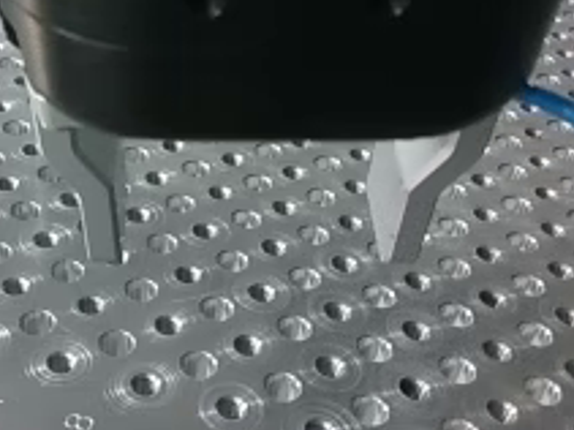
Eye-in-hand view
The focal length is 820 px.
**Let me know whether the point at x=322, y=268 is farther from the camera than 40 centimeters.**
no

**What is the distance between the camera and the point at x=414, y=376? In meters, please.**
0.202 meters

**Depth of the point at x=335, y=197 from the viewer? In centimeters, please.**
25.8 centimeters

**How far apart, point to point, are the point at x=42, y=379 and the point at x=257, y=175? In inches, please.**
4.1 inches

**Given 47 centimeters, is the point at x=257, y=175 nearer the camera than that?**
yes

